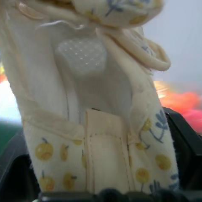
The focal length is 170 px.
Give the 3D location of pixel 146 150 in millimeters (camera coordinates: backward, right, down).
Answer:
(-59, 16, 18)

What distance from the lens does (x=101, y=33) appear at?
65 millimetres

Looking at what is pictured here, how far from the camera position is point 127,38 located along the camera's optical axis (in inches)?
2.46

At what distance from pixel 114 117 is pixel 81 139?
0.016 metres

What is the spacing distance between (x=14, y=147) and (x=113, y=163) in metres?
0.039

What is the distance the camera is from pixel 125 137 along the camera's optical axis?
0.065 m

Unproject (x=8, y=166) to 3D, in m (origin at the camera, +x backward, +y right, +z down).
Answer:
(-0.056, -0.033, 0.023)

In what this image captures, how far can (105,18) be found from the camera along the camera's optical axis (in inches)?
2.26

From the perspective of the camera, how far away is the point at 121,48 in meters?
0.065

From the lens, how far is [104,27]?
62mm

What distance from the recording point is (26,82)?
5.9cm

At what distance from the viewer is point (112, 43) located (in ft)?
0.214

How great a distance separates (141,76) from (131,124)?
0.060 feet

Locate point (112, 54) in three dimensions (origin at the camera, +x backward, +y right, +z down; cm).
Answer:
(-6.8, 0.5, -1.9)

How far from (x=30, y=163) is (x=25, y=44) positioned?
0.048 metres

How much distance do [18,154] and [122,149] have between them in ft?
0.128

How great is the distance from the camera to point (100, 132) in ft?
0.212

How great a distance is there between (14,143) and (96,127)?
3.4 cm
